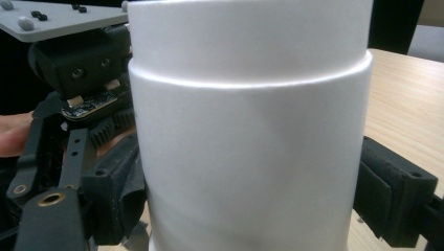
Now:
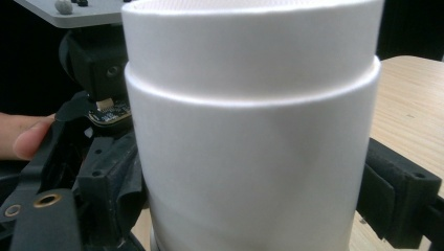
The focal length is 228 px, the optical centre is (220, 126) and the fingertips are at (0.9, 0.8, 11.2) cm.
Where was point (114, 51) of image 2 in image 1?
[77, 56]
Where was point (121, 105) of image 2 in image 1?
[90, 101]
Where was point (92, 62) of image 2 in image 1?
[57, 67]
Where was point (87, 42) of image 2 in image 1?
[51, 51]
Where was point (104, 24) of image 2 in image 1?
[64, 35]
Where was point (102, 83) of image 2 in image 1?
[68, 83]
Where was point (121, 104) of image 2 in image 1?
[90, 100]
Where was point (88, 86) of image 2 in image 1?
[57, 87]
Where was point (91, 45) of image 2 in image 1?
[55, 53]
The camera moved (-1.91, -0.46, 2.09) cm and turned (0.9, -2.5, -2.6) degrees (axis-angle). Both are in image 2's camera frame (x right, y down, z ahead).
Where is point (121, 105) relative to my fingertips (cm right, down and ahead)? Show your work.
Match in image 1: (90, 101)
Lens distortion: small, but the point shifts too little to triangulate reliably
Estimated depth: about 14.2 cm
Right of the camera = (x - centre x) * depth / focal length = (121 - 220) * 14.2 / 228 = -6.2 cm
Down from the camera = (y - centre y) * depth / focal length = (105 - 126) * 14.2 / 228 = -1.3 cm
Offset = (right, down, depth) - fingertips = (-6.2, -1.3, 14.2) - (0.9, 0.8, 11.2) = (-7.1, -2.1, 3.0) cm
Would closing now pinch that exact spot? no
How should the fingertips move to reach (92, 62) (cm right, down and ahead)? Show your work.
Match in image 1: (57, 67)
Lens distortion: small, but the point shifts too little to triangulate reliably
Estimated depth: about 11.6 cm
Right of the camera = (x - centre x) * depth / focal length = (92 - 220) * 11.6 / 228 = -6.5 cm
Down from the camera = (y - centre y) * depth / focal length = (62 - 126) * 11.6 / 228 = -3.3 cm
Offset = (right, down, depth) - fingertips = (-6.5, -3.3, 11.6) - (0.9, 0.8, 11.2) = (-7.4, -4.1, 0.4) cm
Would closing now pinch that exact spot? no
